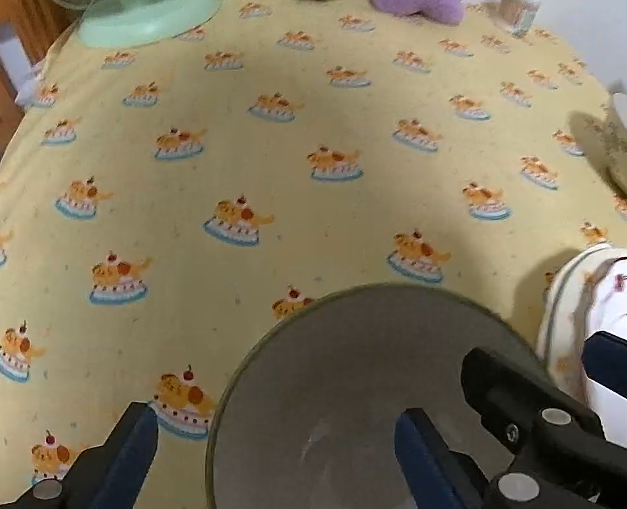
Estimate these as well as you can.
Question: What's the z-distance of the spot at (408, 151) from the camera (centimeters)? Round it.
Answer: 30 centimeters

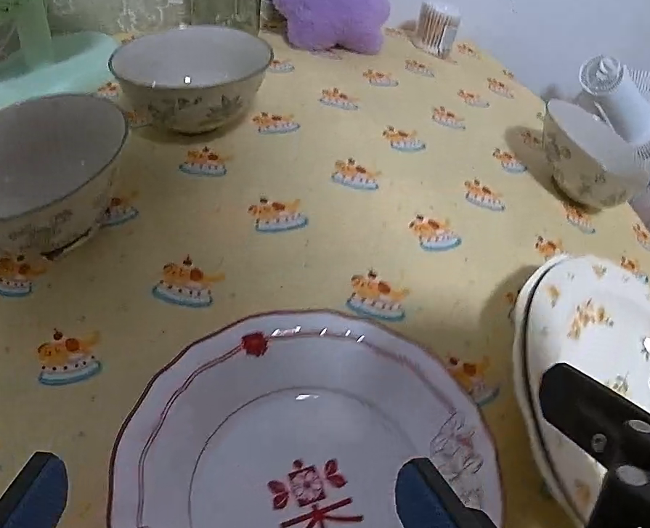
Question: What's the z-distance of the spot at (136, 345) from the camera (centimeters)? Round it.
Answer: 23 centimeters

